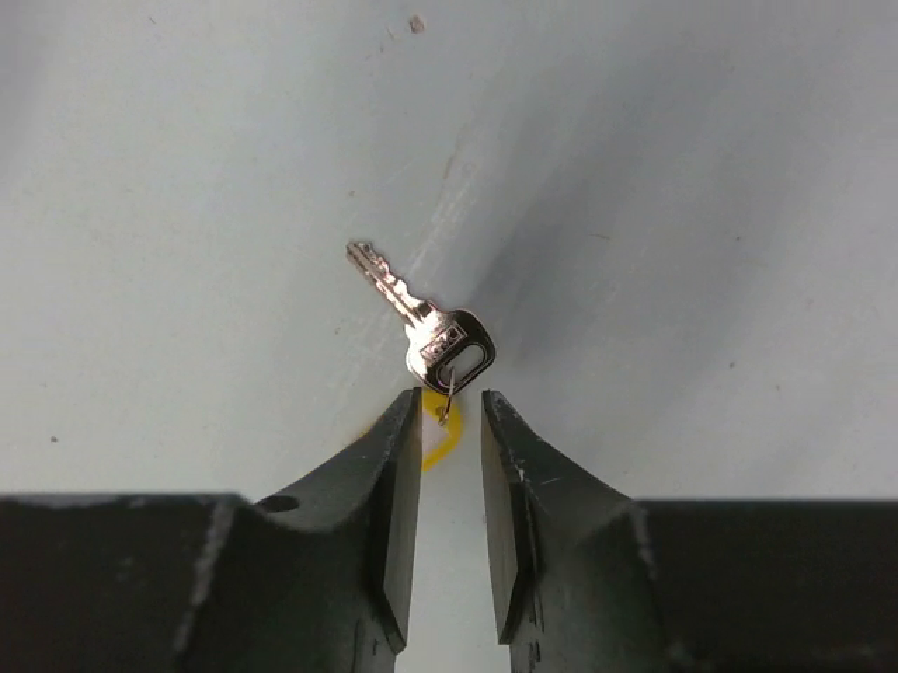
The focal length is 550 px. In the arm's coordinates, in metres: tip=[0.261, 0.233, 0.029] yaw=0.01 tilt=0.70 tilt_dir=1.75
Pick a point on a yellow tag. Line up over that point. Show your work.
Yellow tag: at (438, 440)
Going straight down, the gripper lands at: (459, 385)
Error right in the image ≈ -0.007 m
Error up in the image ≈ -0.018 m
Image right, in the arm's axes = (cos(yaw), sin(yaw)) = (cos(0.01), sin(0.01)) = (1.000, 0.010)
Image up, in the arm's axes = (-sin(yaw), cos(yaw)) = (-0.010, 1.000)
Move = error right × image right + error up × image up = -0.007 × (1.000, 0.010) + (-0.018) × (-0.010, 1.000) = (-0.007, -0.018) m
Target = tip + move = (0.261, 0.233) + (-0.007, -0.018) = (0.254, 0.215) m
Distance to move = √((-0.007)² + (-0.018)²) = 0.019 m
Already lined up (within 0.02 m)? 0.019 < 0.02, so yes
